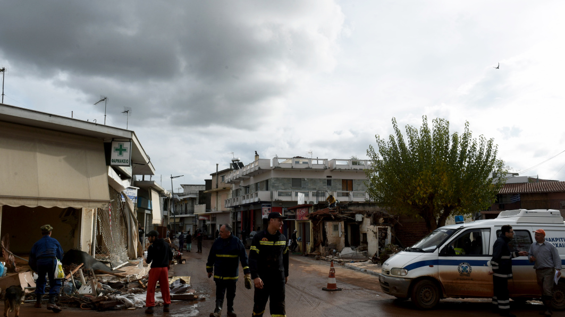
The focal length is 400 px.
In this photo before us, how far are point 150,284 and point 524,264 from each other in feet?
25.1

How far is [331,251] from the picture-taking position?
25100mm

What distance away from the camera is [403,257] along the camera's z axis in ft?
28.7

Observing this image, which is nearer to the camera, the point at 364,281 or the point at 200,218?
the point at 364,281

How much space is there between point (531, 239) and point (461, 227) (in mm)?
1509

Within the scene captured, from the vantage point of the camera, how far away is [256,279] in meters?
5.49

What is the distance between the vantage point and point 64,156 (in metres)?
11.8

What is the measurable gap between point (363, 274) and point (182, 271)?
7.19 metres

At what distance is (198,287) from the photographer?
38.7 feet

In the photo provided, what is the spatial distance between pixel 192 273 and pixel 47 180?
663 centimetres

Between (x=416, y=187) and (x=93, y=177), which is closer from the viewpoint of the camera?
(x=93, y=177)

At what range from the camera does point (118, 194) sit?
17.0m

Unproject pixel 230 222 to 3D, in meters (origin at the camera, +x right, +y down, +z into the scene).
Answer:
(-7.98, 9.90, 62.18)

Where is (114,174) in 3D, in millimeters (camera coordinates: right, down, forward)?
(-6251, 615, 15106)

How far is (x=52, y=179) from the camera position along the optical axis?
1111 cm

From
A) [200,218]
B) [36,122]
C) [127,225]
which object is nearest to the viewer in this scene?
[36,122]

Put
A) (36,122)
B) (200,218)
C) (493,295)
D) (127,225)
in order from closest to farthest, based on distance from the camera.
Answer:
(493,295)
(36,122)
(127,225)
(200,218)

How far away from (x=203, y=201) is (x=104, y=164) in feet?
204

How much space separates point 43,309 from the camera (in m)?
7.92

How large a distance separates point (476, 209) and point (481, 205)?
0.38 metres

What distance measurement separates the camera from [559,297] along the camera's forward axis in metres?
8.28

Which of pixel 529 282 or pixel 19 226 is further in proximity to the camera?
pixel 19 226

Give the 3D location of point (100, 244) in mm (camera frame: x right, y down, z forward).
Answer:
(-6959, 3303, 15586)
